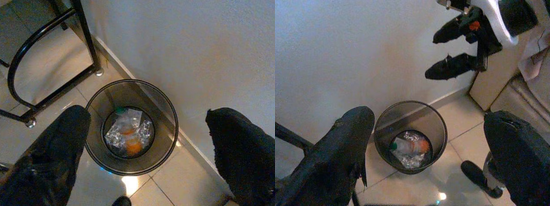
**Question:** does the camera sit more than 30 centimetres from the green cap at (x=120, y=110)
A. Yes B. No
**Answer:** A

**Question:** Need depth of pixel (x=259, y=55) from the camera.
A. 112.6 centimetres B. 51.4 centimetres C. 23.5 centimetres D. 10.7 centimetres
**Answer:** C

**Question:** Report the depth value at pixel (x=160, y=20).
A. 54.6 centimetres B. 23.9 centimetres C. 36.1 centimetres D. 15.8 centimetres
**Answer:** C

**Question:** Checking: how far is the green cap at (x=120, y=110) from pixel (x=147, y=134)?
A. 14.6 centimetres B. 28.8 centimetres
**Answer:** A

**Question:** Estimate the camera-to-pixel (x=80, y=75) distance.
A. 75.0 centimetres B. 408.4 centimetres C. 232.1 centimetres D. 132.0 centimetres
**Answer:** A

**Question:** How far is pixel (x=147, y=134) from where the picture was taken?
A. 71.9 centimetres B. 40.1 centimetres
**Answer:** A

